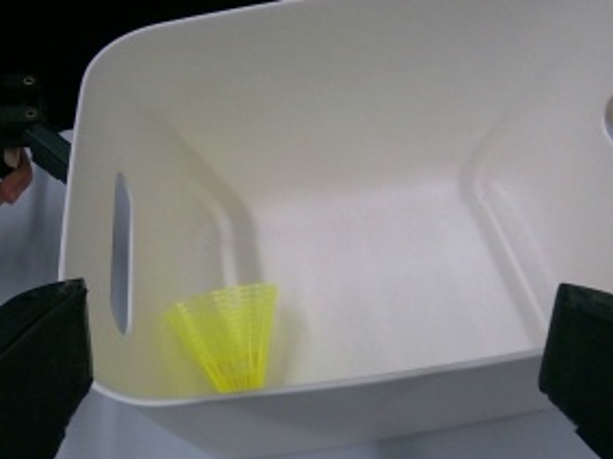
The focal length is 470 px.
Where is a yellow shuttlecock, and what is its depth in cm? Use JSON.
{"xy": [222, 321], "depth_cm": 24.7}
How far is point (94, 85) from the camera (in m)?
0.212
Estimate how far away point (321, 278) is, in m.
0.307
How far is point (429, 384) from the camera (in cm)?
14.1
